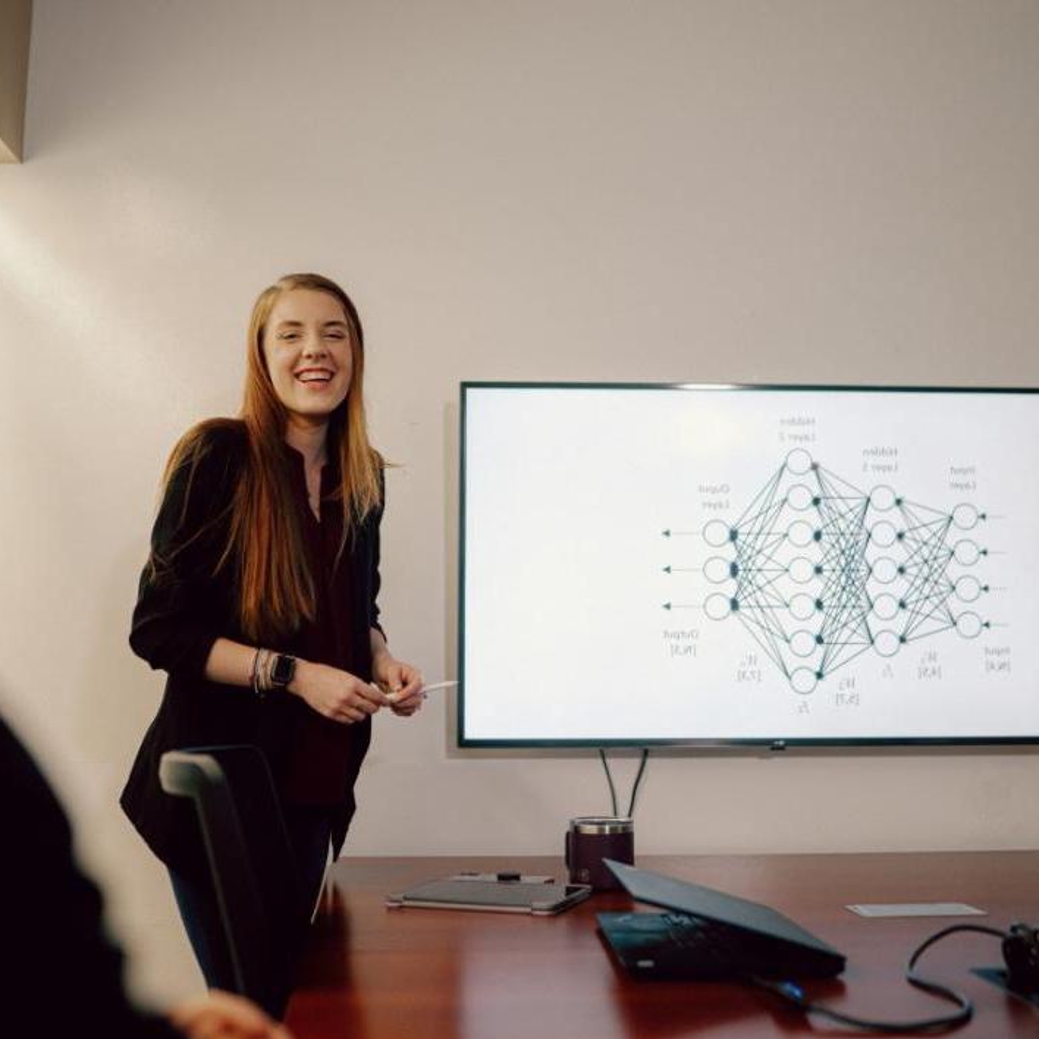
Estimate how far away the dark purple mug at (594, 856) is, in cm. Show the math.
Edges: (599, 816), (599, 892)
True span ≈ 11.7 cm
Apparent span = 892 - 816 = 76 px
Focal length ≈ 1030 px
Depth = focal length * true span / apparent span = 1030 * 11.7 / 76 = 158.6 cm
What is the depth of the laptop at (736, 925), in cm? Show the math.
Edges: (603, 913), (834, 978)
True span ≈ 26.4 cm
Apparent span = sqrt((834 - 603)^2 + (978 - 913)^2) = 240 px
Depth = focal length * true span / apparent span = 1030 * 26.4 / 240 = 113.3 cm
